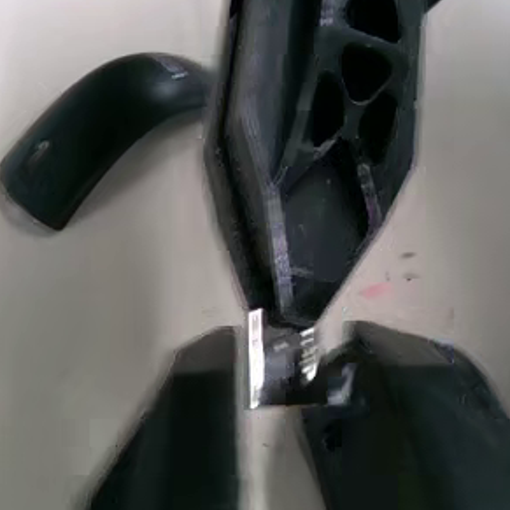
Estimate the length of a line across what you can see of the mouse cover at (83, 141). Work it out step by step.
True size ≈ 9.6 cm
Edges: (13, 203), (181, 58)
Size in the image = √((181 - 13)² + (203 - 58)²) = 222 px
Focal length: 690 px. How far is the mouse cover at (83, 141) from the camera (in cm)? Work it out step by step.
Depth = focal length × true size / size in the image = 690 × 9.6 / 222 = 29.8 cm
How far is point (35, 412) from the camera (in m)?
0.241
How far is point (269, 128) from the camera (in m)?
0.089
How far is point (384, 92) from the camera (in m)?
0.093
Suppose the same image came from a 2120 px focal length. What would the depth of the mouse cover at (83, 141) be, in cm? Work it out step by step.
Depth = focal length × true size / size in the image = 2120 × 9.6 / 222 = 91.7 cm
